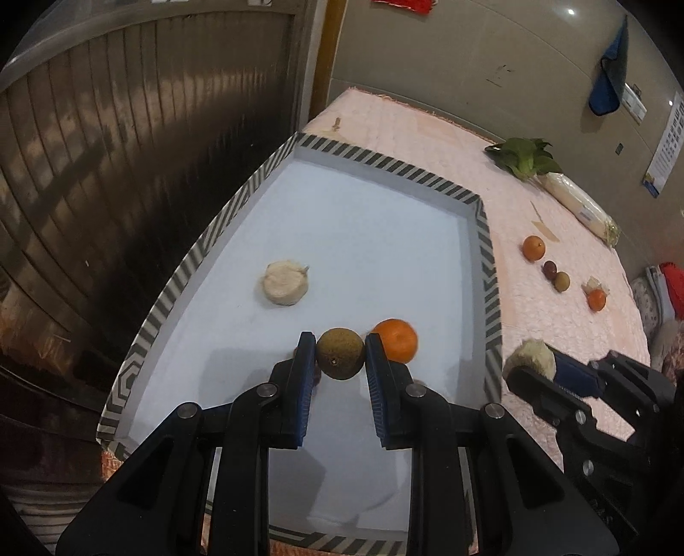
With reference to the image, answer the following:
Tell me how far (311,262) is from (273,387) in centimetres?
13.8

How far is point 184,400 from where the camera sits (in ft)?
0.43

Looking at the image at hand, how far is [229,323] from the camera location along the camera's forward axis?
0.17m

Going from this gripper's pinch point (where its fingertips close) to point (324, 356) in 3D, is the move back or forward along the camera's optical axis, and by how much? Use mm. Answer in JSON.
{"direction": "back", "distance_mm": 19}

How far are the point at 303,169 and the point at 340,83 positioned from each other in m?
0.60

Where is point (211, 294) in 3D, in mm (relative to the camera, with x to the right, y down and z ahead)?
(-93, 11, 176)

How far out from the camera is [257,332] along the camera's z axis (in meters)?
0.17

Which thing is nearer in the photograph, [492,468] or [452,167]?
[492,468]

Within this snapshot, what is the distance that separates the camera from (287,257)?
0.21 metres

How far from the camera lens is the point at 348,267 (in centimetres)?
21.3

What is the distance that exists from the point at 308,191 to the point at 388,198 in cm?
8.8

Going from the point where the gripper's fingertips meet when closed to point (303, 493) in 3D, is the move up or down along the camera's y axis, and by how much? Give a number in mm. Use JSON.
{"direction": "down", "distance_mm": 91}

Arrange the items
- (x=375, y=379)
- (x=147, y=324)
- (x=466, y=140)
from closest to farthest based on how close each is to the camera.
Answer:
1. (x=375, y=379)
2. (x=147, y=324)
3. (x=466, y=140)

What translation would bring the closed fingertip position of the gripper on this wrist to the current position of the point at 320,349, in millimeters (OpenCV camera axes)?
(-8, -4, -18)

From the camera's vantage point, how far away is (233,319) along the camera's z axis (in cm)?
17.0

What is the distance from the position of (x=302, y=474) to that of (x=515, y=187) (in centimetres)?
54.2

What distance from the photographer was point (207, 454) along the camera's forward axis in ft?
0.20

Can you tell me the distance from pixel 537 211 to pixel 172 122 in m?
0.60

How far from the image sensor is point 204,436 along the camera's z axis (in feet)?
0.20

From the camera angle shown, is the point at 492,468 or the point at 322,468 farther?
the point at 322,468

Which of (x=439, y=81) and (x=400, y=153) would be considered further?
(x=439, y=81)

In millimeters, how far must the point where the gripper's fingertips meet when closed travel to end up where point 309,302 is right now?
65

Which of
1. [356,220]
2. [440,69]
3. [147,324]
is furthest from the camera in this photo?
[440,69]

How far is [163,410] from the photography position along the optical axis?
12.4 centimetres

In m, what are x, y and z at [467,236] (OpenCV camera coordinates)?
(0.144, -0.048, 0.268)

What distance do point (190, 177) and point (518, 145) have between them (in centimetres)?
58.5

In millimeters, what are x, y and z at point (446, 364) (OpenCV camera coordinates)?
(82, 64, 181)
